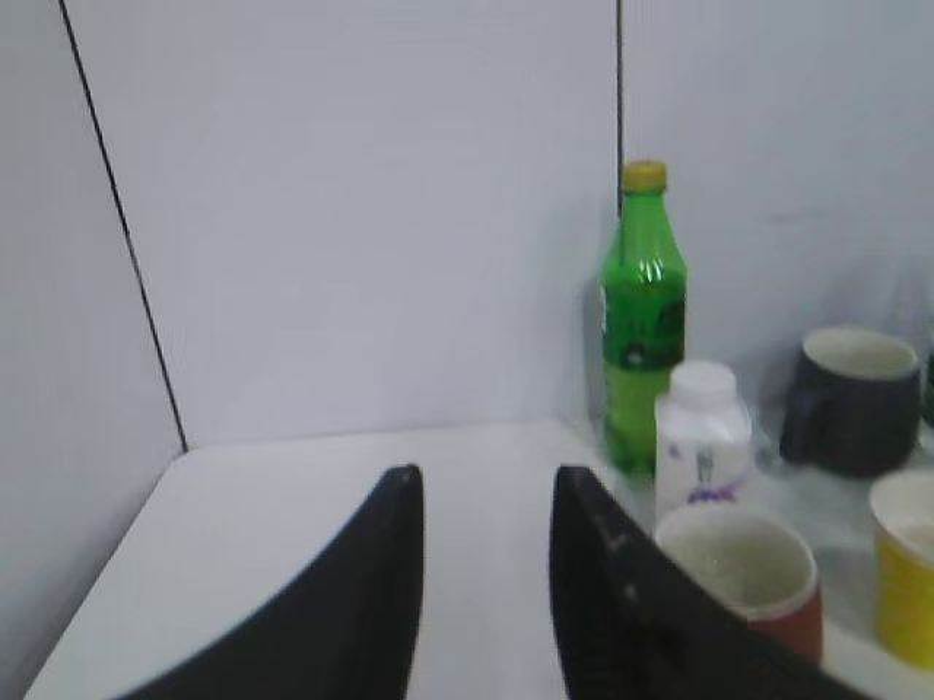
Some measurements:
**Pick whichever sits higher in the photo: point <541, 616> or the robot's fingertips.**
the robot's fingertips

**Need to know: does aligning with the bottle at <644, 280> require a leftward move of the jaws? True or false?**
false

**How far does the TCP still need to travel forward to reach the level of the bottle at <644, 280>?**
0.390 metres

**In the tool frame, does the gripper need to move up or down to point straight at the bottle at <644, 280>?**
down

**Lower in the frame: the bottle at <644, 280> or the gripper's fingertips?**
the gripper's fingertips

